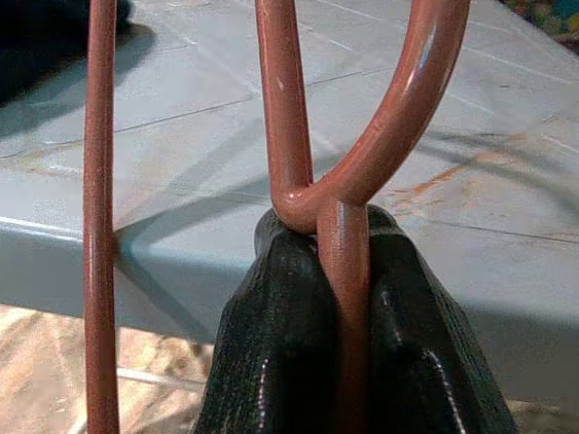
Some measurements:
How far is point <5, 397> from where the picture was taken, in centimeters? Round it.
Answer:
84 centimeters
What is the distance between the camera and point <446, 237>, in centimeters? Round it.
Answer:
14 centimeters
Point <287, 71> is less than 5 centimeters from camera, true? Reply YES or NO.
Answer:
NO
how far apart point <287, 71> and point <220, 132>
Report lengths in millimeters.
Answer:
113 millimeters
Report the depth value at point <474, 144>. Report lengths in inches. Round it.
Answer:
8 inches
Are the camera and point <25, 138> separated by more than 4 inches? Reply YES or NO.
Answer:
YES
